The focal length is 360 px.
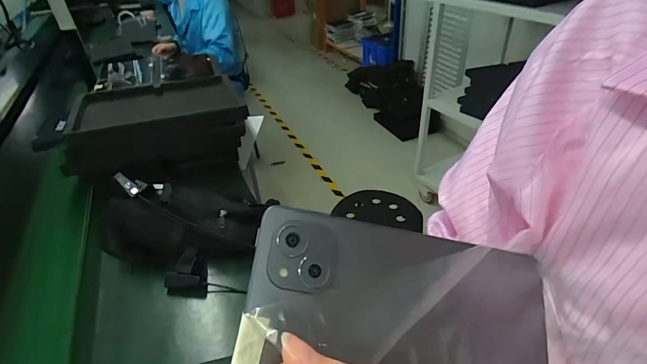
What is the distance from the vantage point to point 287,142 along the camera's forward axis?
2646 millimetres

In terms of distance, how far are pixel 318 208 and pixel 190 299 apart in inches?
57.14

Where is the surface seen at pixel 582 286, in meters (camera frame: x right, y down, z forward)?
(0.138, 0.056, 0.192)

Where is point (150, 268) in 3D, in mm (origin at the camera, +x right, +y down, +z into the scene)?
(-351, 176, 726)

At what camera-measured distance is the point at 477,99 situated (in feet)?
5.12

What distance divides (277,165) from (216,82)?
110.7cm

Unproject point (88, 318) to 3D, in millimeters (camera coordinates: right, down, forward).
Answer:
(-431, 250, 657)

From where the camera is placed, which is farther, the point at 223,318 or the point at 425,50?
the point at 425,50

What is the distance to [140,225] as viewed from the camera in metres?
0.76

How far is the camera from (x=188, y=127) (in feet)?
3.13

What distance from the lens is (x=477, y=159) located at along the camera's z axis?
0.904 feet

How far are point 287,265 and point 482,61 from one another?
2.13m

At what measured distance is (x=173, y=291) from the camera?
2.279ft

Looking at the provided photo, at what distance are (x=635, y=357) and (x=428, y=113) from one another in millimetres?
1669

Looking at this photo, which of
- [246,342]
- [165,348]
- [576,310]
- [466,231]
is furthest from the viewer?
[165,348]

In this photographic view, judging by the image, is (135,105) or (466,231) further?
(135,105)

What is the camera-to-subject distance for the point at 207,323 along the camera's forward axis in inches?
24.82

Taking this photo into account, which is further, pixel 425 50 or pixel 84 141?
pixel 425 50

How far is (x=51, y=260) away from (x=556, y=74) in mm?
911

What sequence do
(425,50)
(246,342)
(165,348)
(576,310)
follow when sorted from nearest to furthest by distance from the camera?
(246,342) → (576,310) → (165,348) → (425,50)

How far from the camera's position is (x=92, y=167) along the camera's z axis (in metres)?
0.93

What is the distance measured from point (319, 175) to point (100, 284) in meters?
1.66

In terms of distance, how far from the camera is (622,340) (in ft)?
0.57
